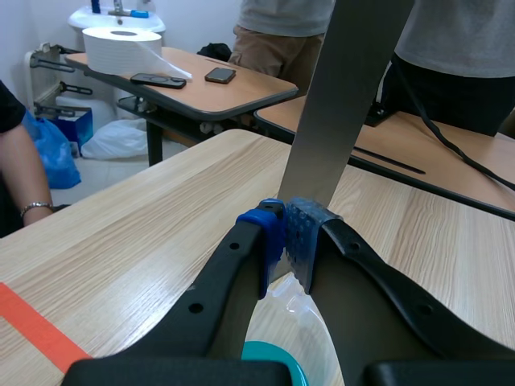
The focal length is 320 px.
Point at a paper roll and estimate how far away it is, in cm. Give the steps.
Pixel: (117, 50)
Opposite edges: (86, 51), (161, 51)
Apparent span = 161 − 86 = 75 px
Actual span ≈ 22.1 cm
Distance from the camera = focal length × actual span ÷ apparent span = 320 × 22.1 ÷ 75 = 94.3 cm
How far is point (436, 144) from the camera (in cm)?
78.4
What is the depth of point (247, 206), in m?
0.48
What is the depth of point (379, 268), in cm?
7.7
